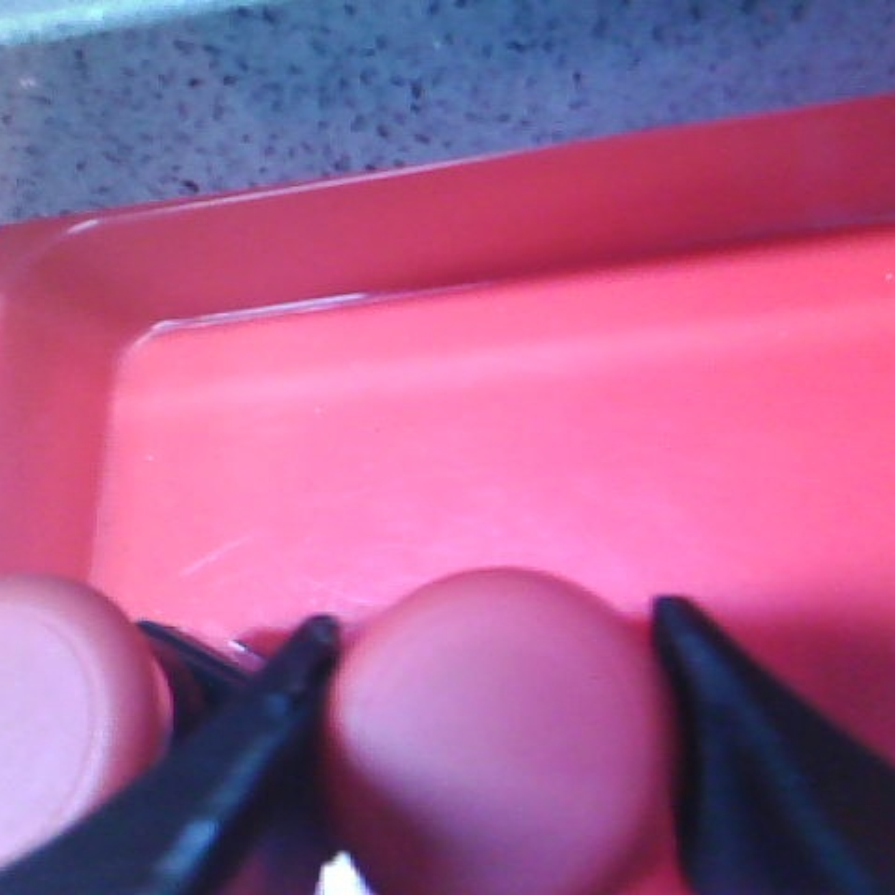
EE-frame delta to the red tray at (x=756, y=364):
Right by 0.051m; up by 0.018m; forward by 0.080m
